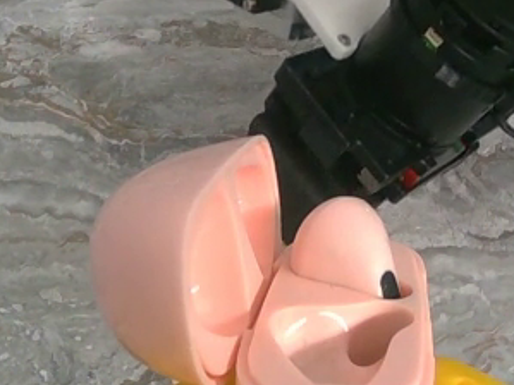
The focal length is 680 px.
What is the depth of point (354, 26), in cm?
27.8
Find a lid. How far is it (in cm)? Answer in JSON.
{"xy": [184, 238], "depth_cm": 6.2}
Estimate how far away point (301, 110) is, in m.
0.258
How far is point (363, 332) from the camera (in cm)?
7.5
